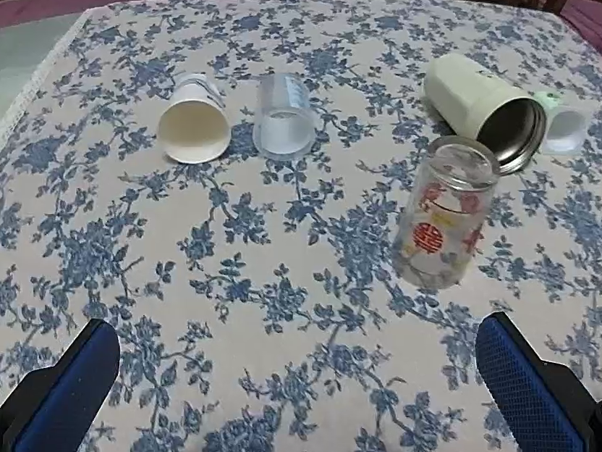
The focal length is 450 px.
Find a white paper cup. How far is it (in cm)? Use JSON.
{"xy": [192, 125], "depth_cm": 40.9}
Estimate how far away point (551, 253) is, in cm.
35.3
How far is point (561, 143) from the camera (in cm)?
44.7
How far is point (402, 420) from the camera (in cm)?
25.6
